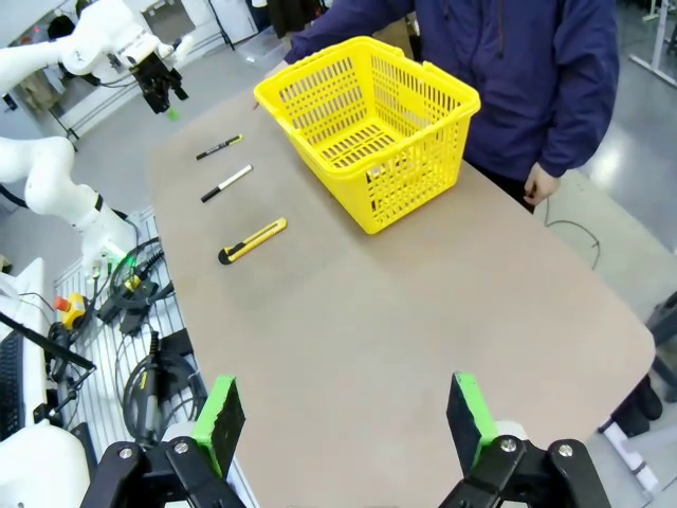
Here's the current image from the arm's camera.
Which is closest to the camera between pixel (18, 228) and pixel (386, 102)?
Pixel (386, 102) is nearer.
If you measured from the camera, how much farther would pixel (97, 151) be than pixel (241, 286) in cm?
Pixel (97, 151) is farther by 246.7 centimeters.
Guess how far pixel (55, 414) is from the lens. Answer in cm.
Close to 71.0 centimeters.
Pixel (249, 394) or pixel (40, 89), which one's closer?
Pixel (249, 394) is closer.
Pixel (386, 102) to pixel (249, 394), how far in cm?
Just about 60.6 centimeters.
